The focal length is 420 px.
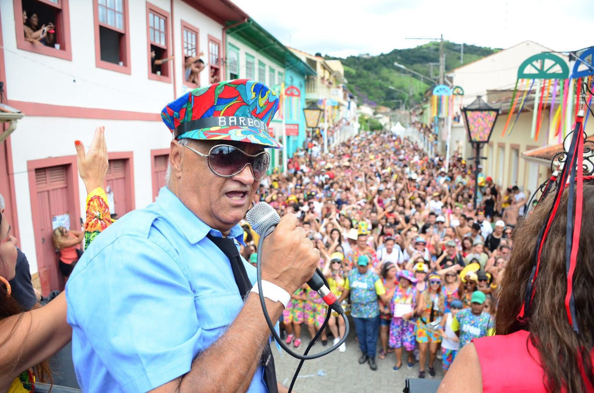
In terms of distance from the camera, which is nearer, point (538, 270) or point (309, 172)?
point (538, 270)

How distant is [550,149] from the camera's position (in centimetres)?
925

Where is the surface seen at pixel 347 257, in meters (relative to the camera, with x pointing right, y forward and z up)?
(0.88, 7.35, -1.06)

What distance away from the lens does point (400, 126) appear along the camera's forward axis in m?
47.0

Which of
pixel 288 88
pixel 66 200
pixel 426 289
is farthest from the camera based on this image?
pixel 288 88

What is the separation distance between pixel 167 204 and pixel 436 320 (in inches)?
201

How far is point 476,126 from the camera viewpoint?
9.24 m

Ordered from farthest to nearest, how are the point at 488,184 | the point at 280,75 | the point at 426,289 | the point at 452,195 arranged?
the point at 280,75, the point at 488,184, the point at 452,195, the point at 426,289

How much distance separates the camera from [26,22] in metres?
6.62

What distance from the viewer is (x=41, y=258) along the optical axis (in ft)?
21.8

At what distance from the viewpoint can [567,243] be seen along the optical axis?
1.21 metres

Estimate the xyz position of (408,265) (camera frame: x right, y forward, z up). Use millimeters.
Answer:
(1737, 6539, -1074)

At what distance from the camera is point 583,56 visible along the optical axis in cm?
495

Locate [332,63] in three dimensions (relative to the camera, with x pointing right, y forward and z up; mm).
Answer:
(4165, 50031, 15757)

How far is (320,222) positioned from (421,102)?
49.1 m

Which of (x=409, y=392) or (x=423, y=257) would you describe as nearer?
(x=409, y=392)

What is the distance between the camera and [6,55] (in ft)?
19.1

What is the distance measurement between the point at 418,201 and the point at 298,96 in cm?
890

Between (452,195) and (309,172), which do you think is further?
(309,172)

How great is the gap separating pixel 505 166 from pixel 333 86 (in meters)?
29.8

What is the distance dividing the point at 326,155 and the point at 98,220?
22.4 m

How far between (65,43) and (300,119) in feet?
73.1

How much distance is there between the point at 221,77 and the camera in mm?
13609
